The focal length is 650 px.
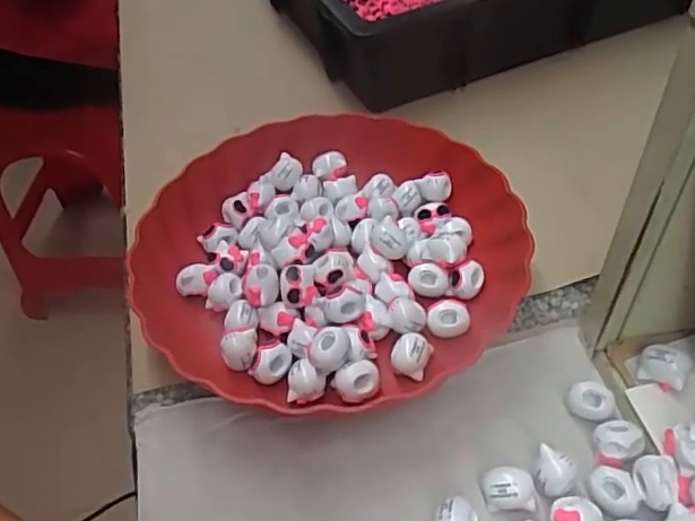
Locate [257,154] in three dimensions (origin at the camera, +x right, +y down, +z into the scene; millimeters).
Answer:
(-67, -79, 477)

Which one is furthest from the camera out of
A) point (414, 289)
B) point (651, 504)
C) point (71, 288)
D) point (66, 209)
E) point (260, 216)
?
point (66, 209)

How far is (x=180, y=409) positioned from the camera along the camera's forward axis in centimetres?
38.2

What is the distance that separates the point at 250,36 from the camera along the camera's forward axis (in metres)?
0.920

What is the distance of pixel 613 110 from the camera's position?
557 mm

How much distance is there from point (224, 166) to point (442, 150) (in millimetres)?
158

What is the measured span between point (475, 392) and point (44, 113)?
92.0 centimetres

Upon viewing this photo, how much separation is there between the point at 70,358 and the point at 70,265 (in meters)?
0.588

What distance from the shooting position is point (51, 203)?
5.146 feet

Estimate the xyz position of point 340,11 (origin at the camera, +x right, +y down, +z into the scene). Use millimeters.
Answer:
(-5, -195, 506)

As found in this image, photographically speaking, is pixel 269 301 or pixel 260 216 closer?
pixel 269 301

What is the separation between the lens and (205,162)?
18.19 inches

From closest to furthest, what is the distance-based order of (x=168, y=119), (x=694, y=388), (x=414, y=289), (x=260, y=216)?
(x=694, y=388) → (x=414, y=289) → (x=260, y=216) → (x=168, y=119)

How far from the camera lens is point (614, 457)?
0.345m

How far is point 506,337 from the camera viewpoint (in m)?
0.409

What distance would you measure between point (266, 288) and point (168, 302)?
71 millimetres

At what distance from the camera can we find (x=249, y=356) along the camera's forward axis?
0.385 metres

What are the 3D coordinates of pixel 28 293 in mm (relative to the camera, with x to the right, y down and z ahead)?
(-625, 64, 1266)

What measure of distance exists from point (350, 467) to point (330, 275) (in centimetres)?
11.4

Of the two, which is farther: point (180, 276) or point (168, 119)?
point (168, 119)

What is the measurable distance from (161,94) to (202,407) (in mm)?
785

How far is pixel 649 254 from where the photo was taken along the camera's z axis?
1.062 ft

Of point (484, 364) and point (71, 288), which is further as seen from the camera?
point (71, 288)
